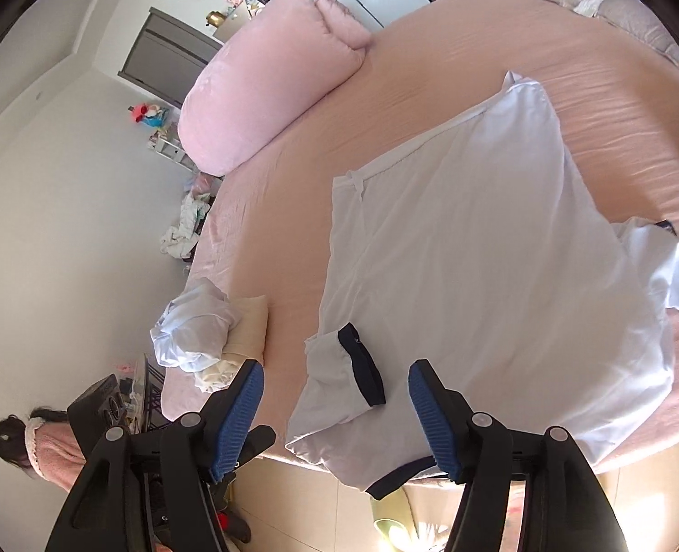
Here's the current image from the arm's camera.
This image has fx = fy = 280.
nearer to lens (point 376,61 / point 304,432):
point 304,432
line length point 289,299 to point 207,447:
37.3 centimetres
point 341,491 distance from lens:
66.6 centimetres
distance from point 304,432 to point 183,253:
194.3 centimetres
